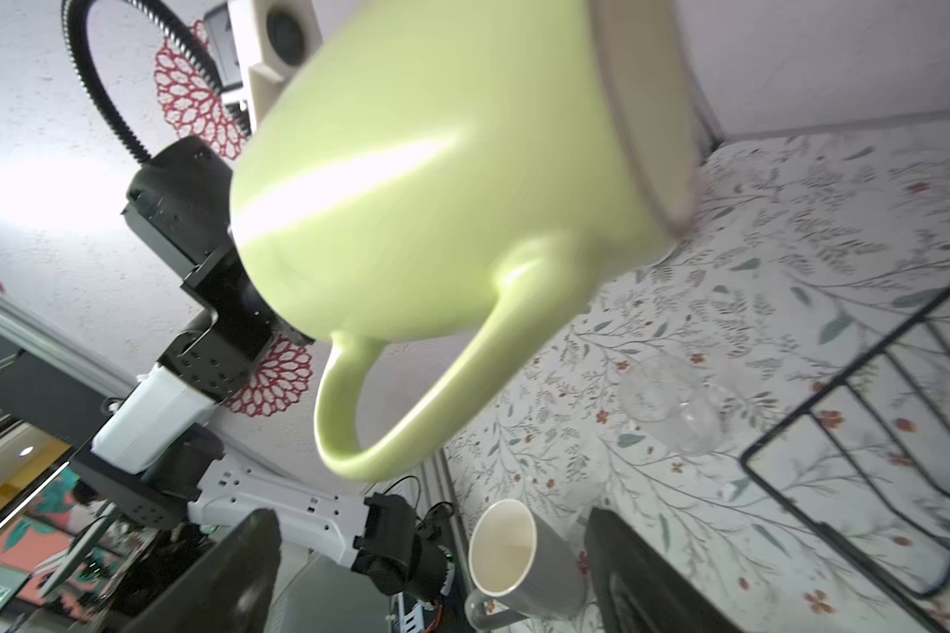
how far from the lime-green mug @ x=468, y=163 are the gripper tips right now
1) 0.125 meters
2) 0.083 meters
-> 2)
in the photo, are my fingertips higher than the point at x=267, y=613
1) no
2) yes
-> 2)
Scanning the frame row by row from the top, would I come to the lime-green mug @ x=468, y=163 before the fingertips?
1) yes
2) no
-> 1)
